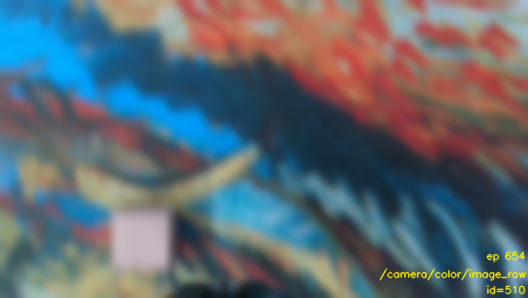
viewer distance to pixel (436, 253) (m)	0.29
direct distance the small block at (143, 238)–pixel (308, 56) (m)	0.13
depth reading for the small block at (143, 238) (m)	0.26
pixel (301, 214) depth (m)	0.29
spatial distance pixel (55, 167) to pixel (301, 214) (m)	0.14
